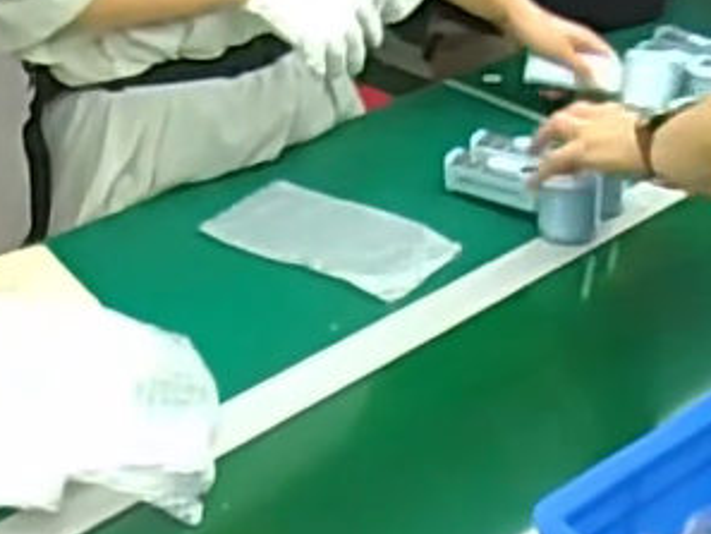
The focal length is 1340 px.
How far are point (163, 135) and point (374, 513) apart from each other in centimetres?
42.0

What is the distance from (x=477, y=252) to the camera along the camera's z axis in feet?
3.94

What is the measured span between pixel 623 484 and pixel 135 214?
0.65 m

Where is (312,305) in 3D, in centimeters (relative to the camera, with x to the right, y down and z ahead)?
(-3.6, 3.1, 110.7)

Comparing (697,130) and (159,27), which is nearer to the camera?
(697,130)

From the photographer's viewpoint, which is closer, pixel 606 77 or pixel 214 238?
pixel 214 238

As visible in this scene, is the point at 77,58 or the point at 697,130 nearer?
the point at 697,130

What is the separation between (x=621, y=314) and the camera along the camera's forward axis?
1254 mm

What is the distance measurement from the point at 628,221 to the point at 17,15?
0.57 metres

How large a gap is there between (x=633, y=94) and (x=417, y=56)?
1.224ft

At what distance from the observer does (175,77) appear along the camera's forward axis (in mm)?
1222

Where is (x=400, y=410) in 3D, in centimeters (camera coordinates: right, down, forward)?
(4.3, 13.8, 129.0)

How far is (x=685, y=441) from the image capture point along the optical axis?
73.4 centimetres

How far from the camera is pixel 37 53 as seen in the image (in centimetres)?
116.0

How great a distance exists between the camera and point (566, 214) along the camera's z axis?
1.18 meters

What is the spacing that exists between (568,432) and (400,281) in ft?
0.91

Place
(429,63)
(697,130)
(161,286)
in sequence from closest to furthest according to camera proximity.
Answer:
1. (697,130)
2. (161,286)
3. (429,63)

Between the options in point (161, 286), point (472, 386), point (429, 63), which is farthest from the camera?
point (429, 63)

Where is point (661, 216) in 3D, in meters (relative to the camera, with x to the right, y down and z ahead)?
(0.278, -0.046, 1.222)

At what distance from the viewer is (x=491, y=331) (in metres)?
1.28

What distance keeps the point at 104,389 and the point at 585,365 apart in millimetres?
504

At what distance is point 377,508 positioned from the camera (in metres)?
1.31

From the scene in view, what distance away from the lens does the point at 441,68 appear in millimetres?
1692
